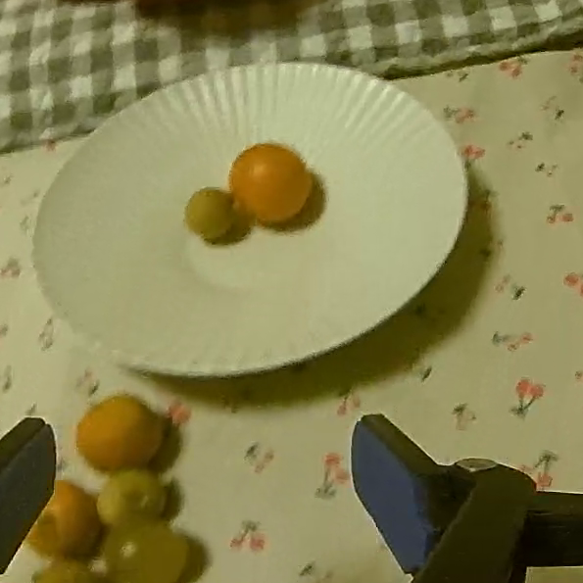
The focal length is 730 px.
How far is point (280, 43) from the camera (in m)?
0.449
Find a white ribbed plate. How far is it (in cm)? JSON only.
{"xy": [168, 302], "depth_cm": 34.6}
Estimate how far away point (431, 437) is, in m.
0.277
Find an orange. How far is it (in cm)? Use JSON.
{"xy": [119, 434], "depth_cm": 29.1}
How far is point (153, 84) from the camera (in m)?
0.465
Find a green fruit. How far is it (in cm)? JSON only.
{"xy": [135, 496], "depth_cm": 27.7}
